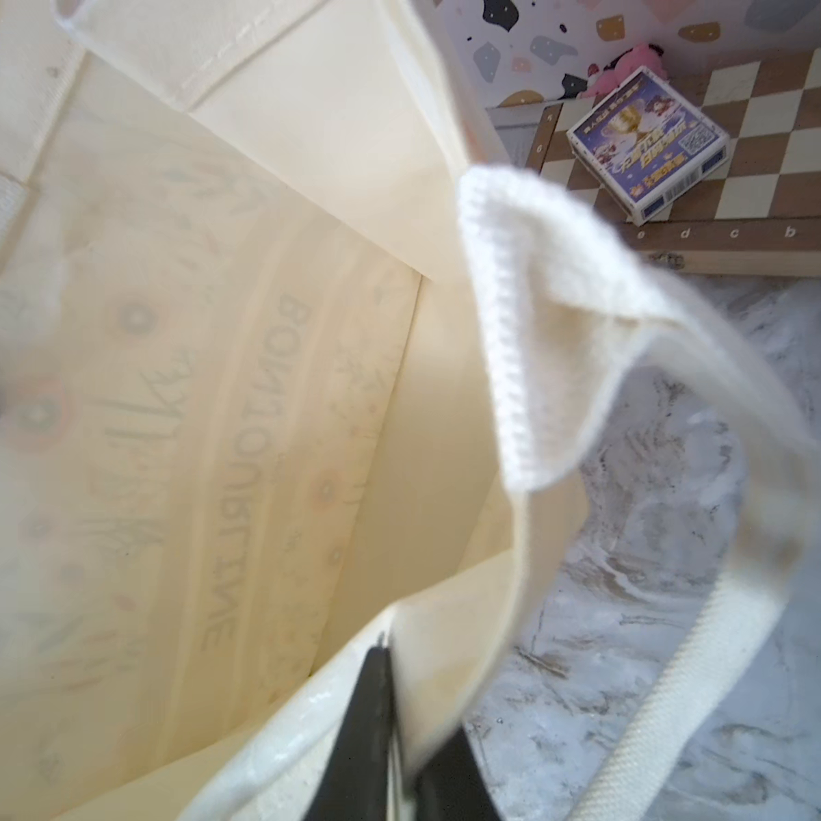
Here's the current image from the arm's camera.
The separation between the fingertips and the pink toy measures 42.8 centimetres.
